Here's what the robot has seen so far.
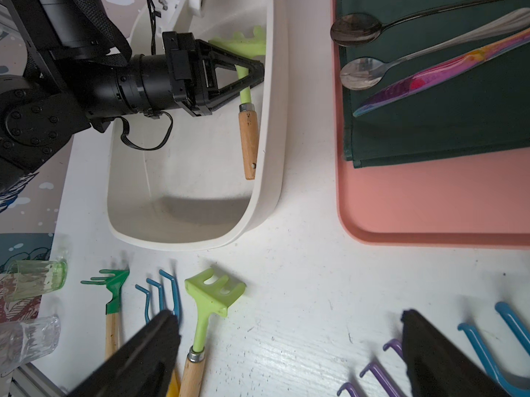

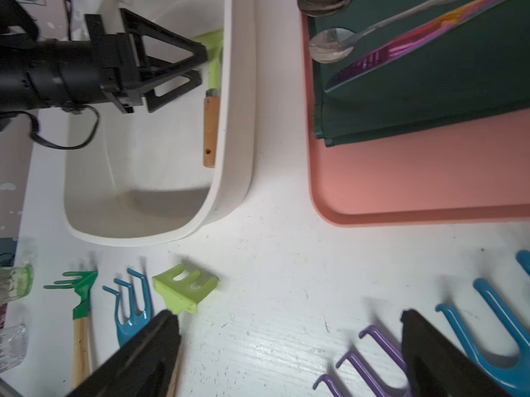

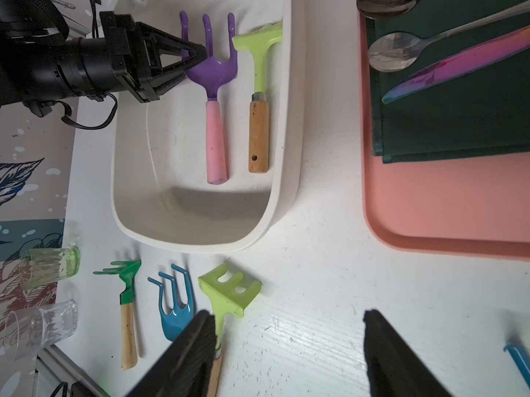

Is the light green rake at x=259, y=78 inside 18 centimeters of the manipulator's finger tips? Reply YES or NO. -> NO
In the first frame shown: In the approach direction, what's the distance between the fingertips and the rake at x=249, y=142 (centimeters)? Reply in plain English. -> The forward distance from the fingertips along the tool axis to the rake at x=249, y=142 is 22.5 centimeters.
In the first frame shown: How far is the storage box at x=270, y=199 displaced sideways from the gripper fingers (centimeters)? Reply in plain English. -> Taken left-right from the claw, the storage box at x=270, y=199 is located 1.8 centimeters left.
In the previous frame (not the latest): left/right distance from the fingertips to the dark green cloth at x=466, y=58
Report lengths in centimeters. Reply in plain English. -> The horizontal offset in the image from the tool tip to the dark green cloth at x=466, y=58 is 14.3 centimeters right.
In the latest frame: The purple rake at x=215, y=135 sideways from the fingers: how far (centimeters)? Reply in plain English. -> The left/right displacement of the purple rake at x=215, y=135 relative to the tool tip is 9.5 centimeters left.
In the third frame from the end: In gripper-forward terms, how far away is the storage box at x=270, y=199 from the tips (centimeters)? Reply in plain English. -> Depth-wise, along the approach, the storage box at x=270, y=199 lies in front of the fingers by 16.9 centimeters.
